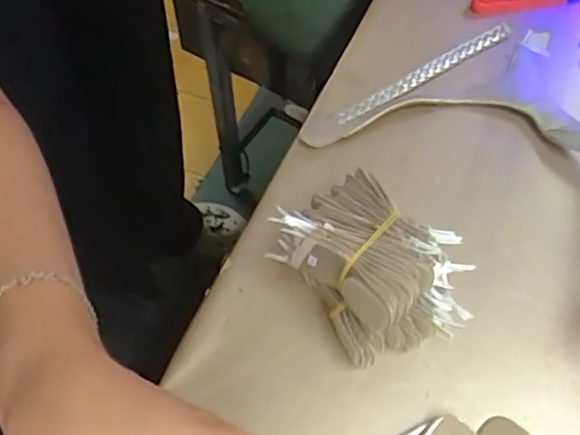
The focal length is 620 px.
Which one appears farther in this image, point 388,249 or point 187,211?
point 187,211

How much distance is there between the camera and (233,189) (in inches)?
51.05

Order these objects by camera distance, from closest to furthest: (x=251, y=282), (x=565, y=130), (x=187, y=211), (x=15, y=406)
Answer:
(x=15, y=406)
(x=251, y=282)
(x=565, y=130)
(x=187, y=211)

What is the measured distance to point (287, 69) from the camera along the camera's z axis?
909 mm

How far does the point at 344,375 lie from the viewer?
0.374 meters

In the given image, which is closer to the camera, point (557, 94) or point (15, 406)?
point (15, 406)

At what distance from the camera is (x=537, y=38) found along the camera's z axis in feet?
1.681

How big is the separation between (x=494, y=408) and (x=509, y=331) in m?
0.050

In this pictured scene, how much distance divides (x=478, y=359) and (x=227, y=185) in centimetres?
96.6

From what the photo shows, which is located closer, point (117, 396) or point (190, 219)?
point (117, 396)

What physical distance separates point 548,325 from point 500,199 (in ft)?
0.328

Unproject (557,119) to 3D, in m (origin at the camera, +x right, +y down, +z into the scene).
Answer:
(0.199, -0.073, 0.456)

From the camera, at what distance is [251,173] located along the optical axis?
50.12 inches

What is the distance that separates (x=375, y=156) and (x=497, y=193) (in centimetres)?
9.2

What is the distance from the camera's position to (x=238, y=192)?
4.257 ft

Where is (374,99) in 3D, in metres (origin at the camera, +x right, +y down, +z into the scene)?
(0.065, -0.092, 0.480)

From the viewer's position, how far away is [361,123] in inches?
18.45

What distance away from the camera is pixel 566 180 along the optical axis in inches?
17.59

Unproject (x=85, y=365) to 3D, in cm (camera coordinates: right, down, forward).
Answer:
(-6.9, 5.0, 21.6)

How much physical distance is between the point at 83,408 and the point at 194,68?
1.198 metres

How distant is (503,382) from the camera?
14.38 inches

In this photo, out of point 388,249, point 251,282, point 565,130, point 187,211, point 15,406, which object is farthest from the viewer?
point 187,211

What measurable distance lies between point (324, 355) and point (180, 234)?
0.873 meters
